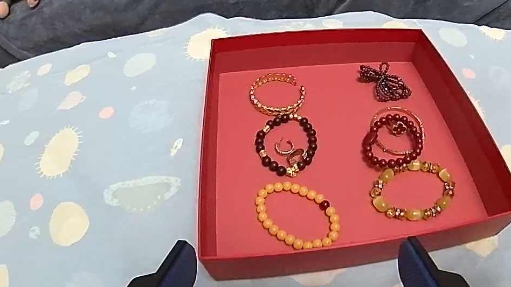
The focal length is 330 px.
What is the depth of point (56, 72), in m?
0.389
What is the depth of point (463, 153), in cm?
29.4
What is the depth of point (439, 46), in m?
0.418
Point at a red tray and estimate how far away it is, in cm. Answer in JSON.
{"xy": [340, 47], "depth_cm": 36.0}
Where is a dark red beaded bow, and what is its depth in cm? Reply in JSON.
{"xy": [391, 88], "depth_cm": 34.6}
